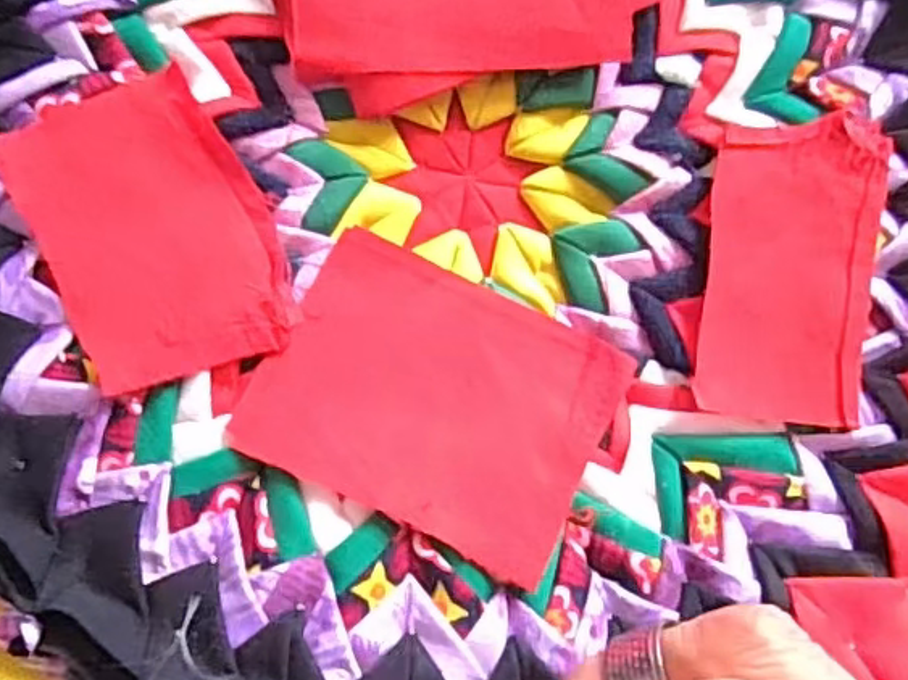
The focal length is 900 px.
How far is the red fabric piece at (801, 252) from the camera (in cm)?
20.6
